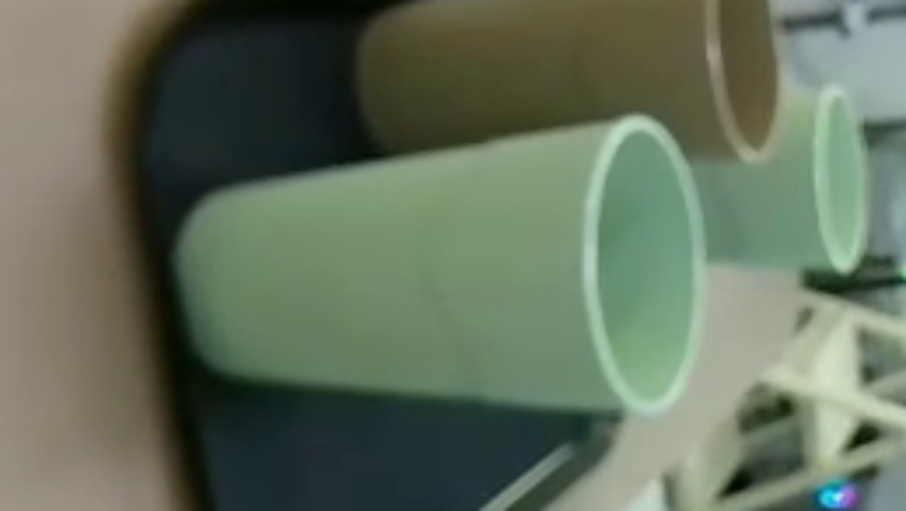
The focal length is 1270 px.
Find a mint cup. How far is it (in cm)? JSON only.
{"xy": [508, 271], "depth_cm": 30.8}
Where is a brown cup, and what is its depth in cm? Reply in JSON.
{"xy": [666, 36], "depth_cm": 35.8}
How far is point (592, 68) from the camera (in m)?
0.375
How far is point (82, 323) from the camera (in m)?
0.350
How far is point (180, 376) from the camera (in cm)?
38.0
